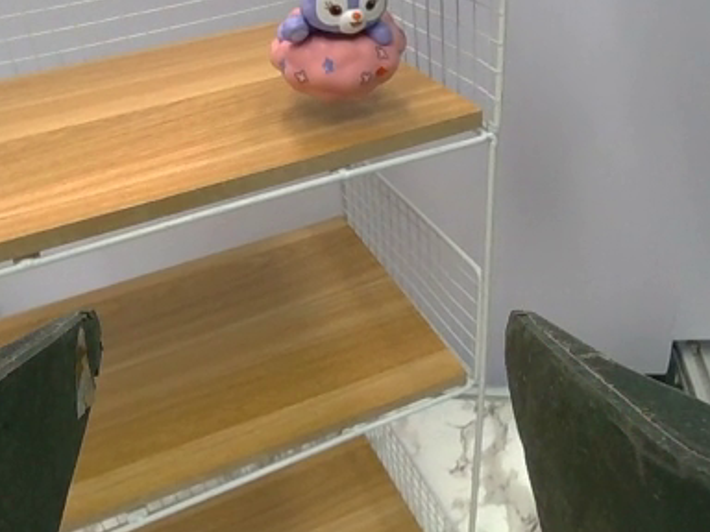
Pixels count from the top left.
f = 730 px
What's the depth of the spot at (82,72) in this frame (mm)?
roughly 398 mm
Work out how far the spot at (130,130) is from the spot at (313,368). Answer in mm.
roughly 177 mm
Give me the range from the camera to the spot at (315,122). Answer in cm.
roughly 32.2 cm
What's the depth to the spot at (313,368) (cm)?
roughly 42.9 cm
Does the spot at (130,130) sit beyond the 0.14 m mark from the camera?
yes
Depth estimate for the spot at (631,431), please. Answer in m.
roughly 0.090 m
